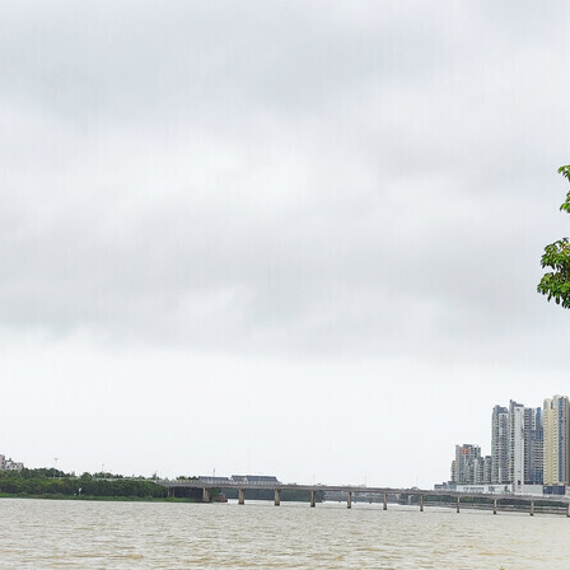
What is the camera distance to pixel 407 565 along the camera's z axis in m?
49.6

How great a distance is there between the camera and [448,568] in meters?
48.0

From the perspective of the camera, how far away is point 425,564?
167 feet

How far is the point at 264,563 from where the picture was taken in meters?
50.9

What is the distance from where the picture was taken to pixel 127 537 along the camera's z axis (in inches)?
3045
